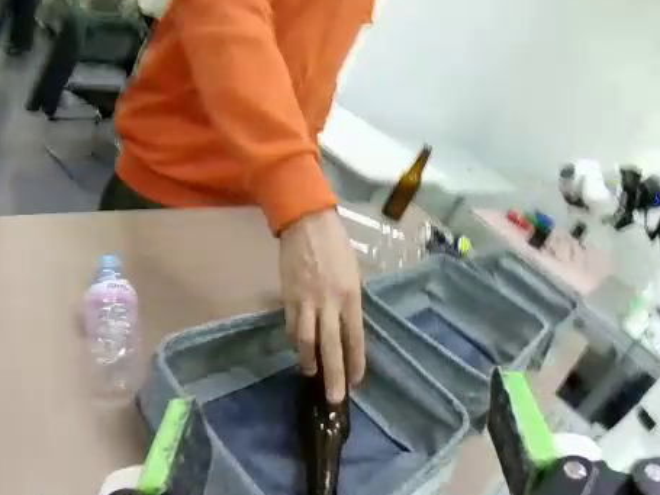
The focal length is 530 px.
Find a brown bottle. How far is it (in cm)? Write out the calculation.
Position in the image: (402, 195)
Edge pixels: (389, 216), (430, 148)
Apparent size = sqrt((430 - 389)**2 + (216 - 148)**2) = 79 px
Real size ~ 18.6 cm
Distance from the camera = focal length * real size / apparent size = 530 * 18.6 / 79 = 124.8 cm
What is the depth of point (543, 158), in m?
3.220
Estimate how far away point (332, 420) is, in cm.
47.9
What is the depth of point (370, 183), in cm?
167.3
